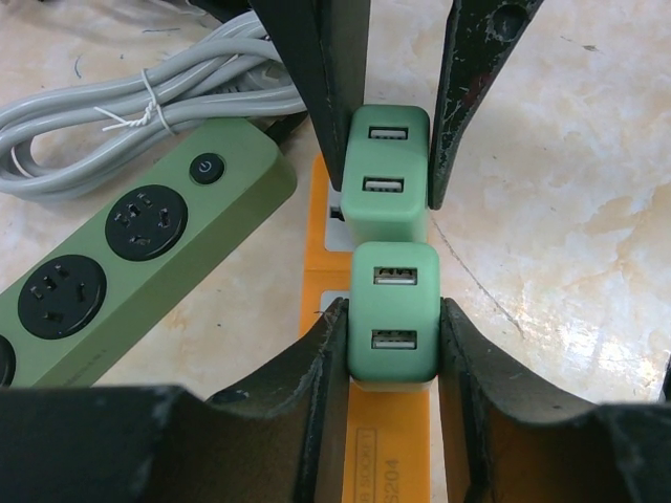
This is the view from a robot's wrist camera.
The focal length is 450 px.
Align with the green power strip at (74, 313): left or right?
left
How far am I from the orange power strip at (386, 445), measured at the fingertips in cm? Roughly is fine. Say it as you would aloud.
five centimetres
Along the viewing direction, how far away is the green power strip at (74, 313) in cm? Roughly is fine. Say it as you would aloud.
eighteen centimetres
